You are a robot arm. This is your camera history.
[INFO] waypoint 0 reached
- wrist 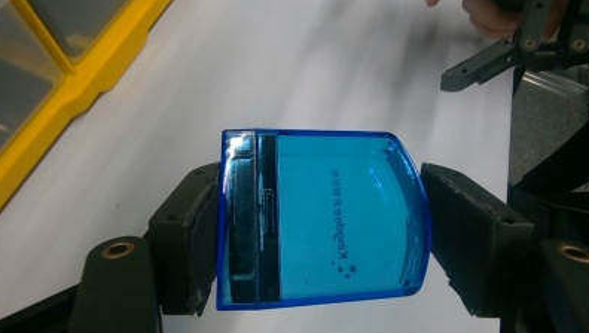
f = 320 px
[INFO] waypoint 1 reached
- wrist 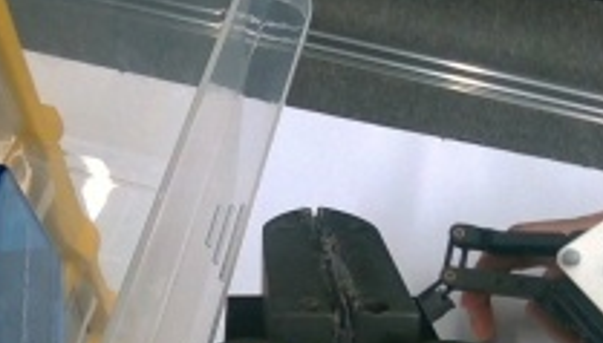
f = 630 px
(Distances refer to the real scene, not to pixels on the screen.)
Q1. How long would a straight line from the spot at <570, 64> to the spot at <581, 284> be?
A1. ~145.0 centimetres

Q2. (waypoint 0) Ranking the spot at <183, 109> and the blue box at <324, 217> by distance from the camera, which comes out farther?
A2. The spot at <183, 109>

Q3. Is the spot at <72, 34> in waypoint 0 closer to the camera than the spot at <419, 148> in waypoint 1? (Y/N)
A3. Y

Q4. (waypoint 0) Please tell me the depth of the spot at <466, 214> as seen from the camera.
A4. ~7.4 centimetres

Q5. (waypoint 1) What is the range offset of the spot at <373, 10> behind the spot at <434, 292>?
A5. ~126.1 centimetres

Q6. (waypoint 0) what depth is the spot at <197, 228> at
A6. ~6.8 centimetres

